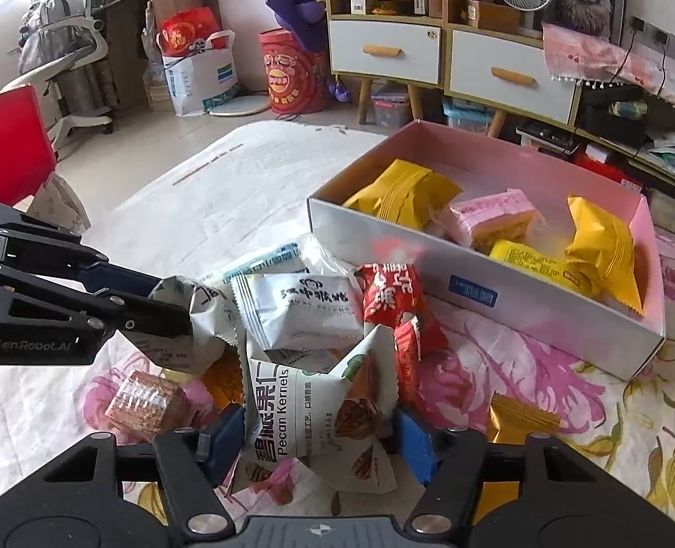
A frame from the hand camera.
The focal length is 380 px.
I need to know which is nearer the camera, the box at pixel (475, 287) or the brown wafer block at pixel (143, 405). Answer in a sentence.
I'd say the brown wafer block.
depth from camera for the gold packet at pixel (524, 415)
Tell me briefly.
Approximately 6.9 in.
Of the two, point (326, 163) and the white packet at pixel (300, 310), which one is farther back? Answer in a sentence.
It would be point (326, 163).
Work out how far point (27, 345) is from the camera's viewpoint. Tell me briefly.
3.8 in.
Let me know the depth of point (575, 419). Tell me briefly.
7.0 in, roughly.
Length of the straight line joining the brown wafer block at pixel (143, 405) and the gold packet at pixel (524, 415)? Tell me briefly.
Close to 8.1 in.
Which object, point (194, 144) or point (555, 220), has more distance to the camera? Tell me briefly.
point (194, 144)
